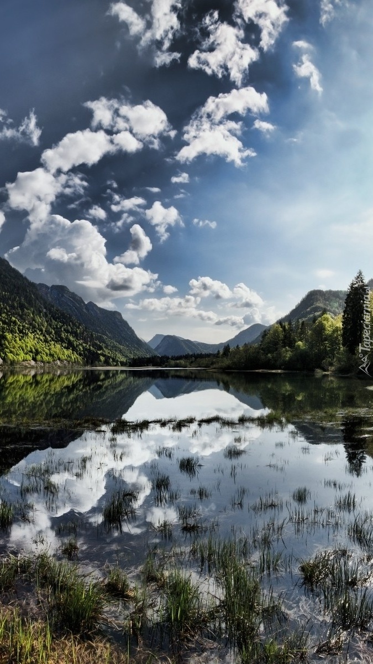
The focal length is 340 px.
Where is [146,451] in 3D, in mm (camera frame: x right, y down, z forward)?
(-2871, 8514, 24391)

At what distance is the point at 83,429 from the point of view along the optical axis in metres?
32.3

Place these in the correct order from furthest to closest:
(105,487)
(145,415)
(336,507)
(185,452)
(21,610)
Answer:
1. (145,415)
2. (185,452)
3. (105,487)
4. (336,507)
5. (21,610)

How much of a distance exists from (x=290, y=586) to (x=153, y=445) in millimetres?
18524

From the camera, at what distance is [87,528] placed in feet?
39.7

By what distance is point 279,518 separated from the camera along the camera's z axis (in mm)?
12914

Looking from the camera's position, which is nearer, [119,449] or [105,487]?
[105,487]

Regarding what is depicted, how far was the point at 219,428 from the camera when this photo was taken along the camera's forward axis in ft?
109

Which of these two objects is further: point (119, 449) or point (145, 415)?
point (145, 415)

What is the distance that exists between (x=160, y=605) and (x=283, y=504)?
26.4 feet

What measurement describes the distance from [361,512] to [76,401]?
156 ft

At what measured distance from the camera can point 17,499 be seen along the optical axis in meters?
15.0

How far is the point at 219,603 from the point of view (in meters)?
7.93

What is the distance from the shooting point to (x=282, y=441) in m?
27.1

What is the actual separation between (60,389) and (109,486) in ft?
208

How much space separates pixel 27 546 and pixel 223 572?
6.22m

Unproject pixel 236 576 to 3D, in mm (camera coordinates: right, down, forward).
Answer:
(1229, 6042, 8469)

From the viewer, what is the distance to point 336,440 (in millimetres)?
27031

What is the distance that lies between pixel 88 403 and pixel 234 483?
1569 inches

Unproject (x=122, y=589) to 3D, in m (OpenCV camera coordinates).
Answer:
(-1.55, 6.29, 8.38)

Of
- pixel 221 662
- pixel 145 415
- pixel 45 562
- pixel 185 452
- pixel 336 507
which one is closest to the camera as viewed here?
pixel 221 662

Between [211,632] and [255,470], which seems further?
[255,470]

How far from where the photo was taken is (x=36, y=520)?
42.1 ft
